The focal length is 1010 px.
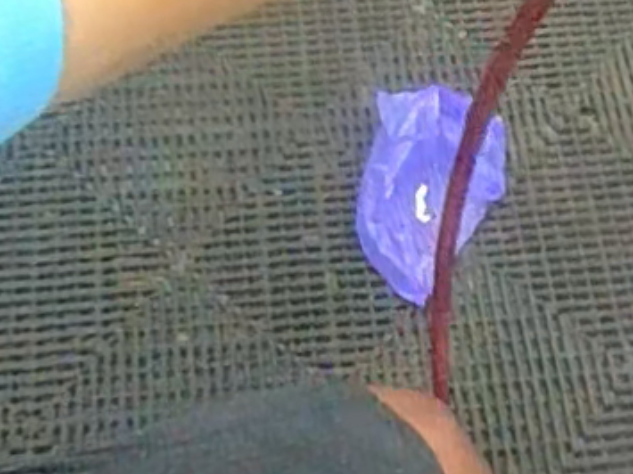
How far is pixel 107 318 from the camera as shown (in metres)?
0.999

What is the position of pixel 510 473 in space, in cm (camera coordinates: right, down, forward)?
(18.1, 21.6, 96.6)

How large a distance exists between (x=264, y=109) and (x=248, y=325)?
0.235 meters

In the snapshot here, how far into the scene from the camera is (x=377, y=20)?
3.723 feet

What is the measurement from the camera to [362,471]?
0.631 metres

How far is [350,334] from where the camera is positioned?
1007 mm

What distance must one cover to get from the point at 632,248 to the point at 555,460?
0.236 metres

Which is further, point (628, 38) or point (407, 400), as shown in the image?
point (628, 38)

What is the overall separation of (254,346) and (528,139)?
36.5cm

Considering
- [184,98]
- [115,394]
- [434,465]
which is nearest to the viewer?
[434,465]

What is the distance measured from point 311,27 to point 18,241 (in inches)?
15.29

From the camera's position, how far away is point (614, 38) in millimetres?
1122

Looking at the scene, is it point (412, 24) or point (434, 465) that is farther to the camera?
point (412, 24)

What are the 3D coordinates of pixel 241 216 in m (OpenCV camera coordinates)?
(-0.076, -0.022, 1.041)

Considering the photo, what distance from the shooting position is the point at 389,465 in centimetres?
63.5

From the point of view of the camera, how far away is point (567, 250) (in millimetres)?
1050

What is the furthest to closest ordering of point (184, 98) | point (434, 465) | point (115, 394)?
point (184, 98)
point (115, 394)
point (434, 465)

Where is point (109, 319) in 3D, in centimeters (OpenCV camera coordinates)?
(-19.9, 7.8, 99.8)

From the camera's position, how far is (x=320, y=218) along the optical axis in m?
1.038

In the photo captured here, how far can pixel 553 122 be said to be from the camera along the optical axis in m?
1.089

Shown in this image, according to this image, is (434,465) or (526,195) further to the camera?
(526,195)

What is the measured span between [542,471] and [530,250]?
0.709ft

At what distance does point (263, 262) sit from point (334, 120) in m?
0.175
